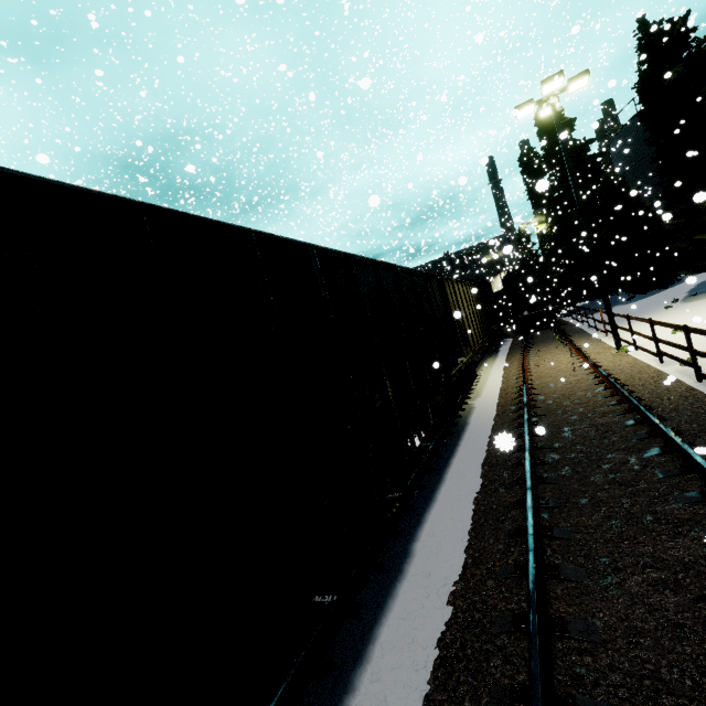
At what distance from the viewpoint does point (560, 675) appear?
2.75 m

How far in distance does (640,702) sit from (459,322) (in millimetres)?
11013

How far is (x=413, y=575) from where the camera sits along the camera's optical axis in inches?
171

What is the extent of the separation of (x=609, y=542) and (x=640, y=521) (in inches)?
21.7

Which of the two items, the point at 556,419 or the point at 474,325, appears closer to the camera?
the point at 556,419

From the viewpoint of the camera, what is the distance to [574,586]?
3529mm

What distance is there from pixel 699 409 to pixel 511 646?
21.0 ft

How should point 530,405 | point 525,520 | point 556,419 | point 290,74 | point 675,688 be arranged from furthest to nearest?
point 290,74 → point 530,405 → point 556,419 → point 525,520 → point 675,688

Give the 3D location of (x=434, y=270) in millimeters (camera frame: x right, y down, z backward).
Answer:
(17657, -17897, -76875)

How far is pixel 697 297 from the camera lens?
1661cm

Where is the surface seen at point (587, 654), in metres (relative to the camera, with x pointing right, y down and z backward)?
(1.90, 2.44, -2.86)

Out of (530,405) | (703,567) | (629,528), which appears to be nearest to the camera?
(703,567)

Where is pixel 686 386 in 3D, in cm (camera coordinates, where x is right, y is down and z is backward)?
(763, 77, -807)

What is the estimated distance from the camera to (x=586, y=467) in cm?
570

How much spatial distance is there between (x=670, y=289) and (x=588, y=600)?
84.6ft

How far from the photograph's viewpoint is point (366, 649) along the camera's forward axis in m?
3.48

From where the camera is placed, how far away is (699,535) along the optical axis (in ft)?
12.2

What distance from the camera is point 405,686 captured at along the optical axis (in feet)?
10.1

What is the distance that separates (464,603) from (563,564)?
45.6 inches

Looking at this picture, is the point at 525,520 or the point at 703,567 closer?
the point at 703,567

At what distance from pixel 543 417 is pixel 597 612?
228 inches

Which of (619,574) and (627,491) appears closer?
(619,574)

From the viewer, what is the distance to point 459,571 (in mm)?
4297
